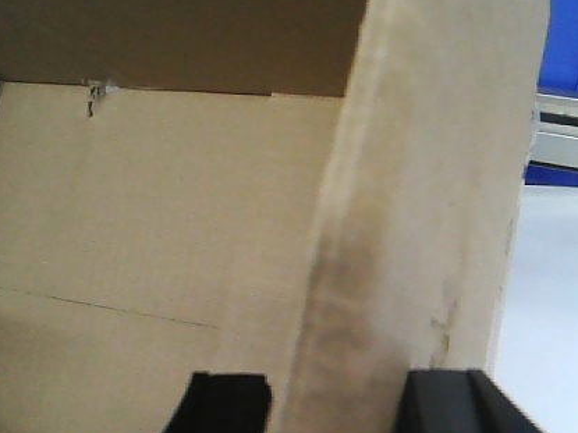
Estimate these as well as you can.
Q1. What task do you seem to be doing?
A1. Perhaps reaching into or around a cardboard box

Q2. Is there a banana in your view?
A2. No, I don't see a banana.

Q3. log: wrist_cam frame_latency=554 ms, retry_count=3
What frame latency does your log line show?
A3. The log line shows a frame latency of 554 ms.

Q4. At what distance from the camera does the point at x=166, y=18 appear?
A4. 0.316m.

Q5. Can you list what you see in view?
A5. Brown cardboard, dark gripper tips, a pale surface, something blue

